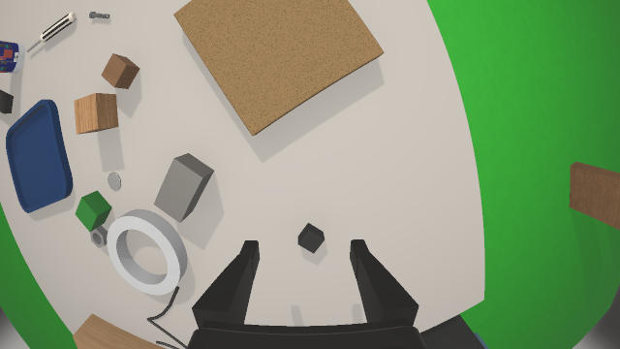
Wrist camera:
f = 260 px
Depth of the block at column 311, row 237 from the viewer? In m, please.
0.256
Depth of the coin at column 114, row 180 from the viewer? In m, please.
0.251
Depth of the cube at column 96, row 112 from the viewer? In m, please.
0.199
